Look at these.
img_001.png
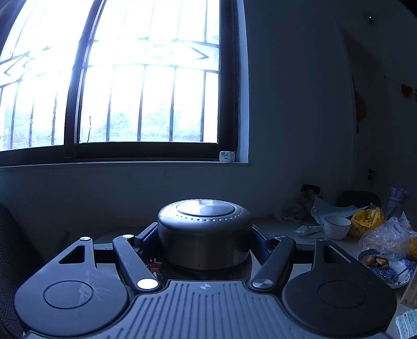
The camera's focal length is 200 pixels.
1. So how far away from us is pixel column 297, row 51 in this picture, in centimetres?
Estimated at 80.5 cm.
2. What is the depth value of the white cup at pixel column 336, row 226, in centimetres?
I'd say 58.4 cm.
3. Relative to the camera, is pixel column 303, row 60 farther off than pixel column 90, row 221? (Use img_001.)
Yep
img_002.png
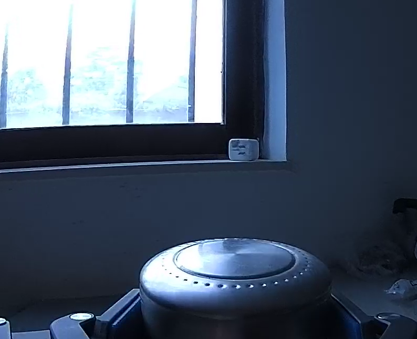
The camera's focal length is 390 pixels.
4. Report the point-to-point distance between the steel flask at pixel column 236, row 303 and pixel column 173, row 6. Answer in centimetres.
89.0 cm
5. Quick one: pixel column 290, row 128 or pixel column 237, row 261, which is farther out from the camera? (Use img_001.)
Pixel column 290, row 128 is the more distant one.
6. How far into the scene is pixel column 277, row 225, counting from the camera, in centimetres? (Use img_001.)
It's about 79.4 cm away.
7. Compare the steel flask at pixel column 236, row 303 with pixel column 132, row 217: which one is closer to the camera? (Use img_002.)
The steel flask at pixel column 236, row 303, it seems.
